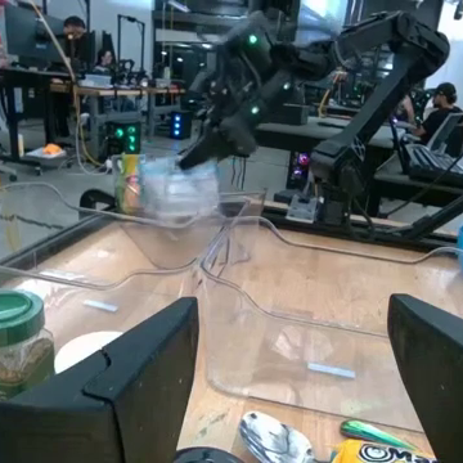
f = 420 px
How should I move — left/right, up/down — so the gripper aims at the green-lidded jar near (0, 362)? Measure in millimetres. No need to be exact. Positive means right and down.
[-150, +89]
